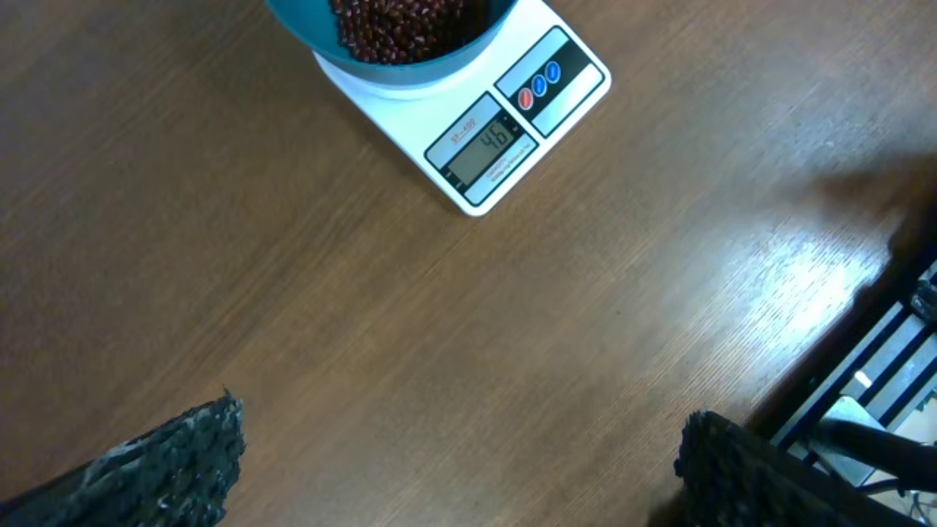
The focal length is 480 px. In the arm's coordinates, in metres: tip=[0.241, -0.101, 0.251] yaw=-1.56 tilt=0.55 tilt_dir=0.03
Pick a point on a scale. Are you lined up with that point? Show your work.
Scale: at (498, 132)
Where the gripper would land: (471, 343)
Error right in the image ≈ 0.019 m
Error up in the image ≈ 0.155 m
Image right, in the arm's axes = (cos(yaw), sin(yaw)) = (cos(-1.56), sin(-1.56)) = (0.011, -1.000)
Image up, in the arm's axes = (-sin(yaw), cos(yaw)) = (1.000, 0.011)
Move = error right × image right + error up × image up = 0.019 × (0.011, -1.000) + 0.155 × (1.000, 0.011) = (0.155, -0.017) m
Target = tip + move = (0.241, -0.101) + (0.155, -0.017) = (0.396, -0.118) m
Length of the move = √(0.155² + (-0.017)²) = 0.156 m
Lined up (within 0.02 m)? 0.156 ≥ 0.02, so no
